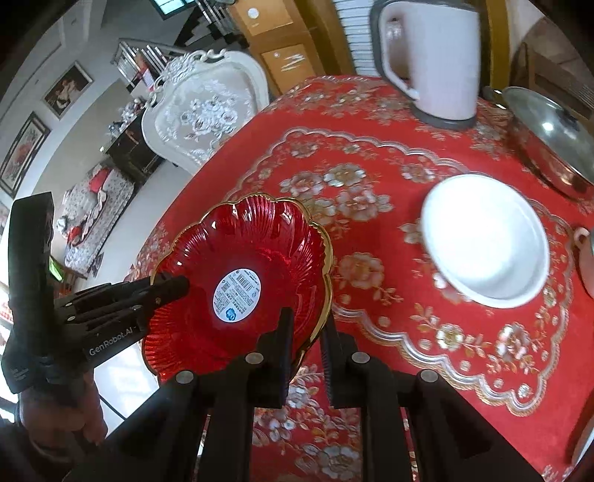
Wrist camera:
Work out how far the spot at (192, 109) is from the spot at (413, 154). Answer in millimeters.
That's roughly 745 mm.
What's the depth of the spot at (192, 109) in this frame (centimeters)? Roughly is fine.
About 62 cm.
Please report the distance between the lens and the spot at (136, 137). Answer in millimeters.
Roughly 2103 mm from the viewpoint.
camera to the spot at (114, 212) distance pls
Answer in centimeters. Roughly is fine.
It's roughly 230 cm from the lens.
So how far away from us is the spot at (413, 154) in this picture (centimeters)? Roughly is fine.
Close to 30 cm.
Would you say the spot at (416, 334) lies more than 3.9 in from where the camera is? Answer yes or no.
Yes
